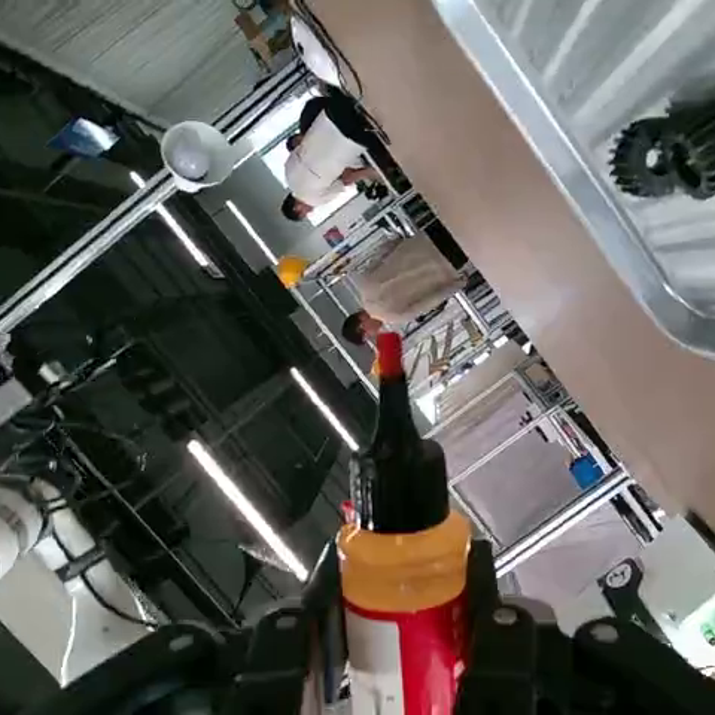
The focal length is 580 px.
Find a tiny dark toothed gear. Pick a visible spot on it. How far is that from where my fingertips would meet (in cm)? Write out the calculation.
Where the fingertips would meet: pixel (414, 562), depth ~ 15.6 cm
Tiny dark toothed gear: pixel (641, 172), depth ~ 16.1 cm
Forward = object depth - fingertip depth = 16.1 - 15.6 = 0.5 cm
Right of the fingertips ~ 6.3 cm
Down from the fingertips ~ -10.7 cm
Straight-line distance = sqrt(forward**2 + right**2 + down**2) = sqrt(0.5**2 + 6.3**2 + (-10.7)**2) = 12.4 cm
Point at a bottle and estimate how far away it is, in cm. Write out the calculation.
Pixel: (405, 547)
Opposite edges: (349, 523), (466, 523)
Span in the image = 466 - 349 = 117 px
Actual span ~ 2.7 cm
Depth = focal length * actual span / span in the image = 580 * 2.7 / 117 = 13.4 cm
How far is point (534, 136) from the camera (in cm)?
24.6
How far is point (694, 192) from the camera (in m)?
0.149
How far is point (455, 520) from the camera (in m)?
0.133
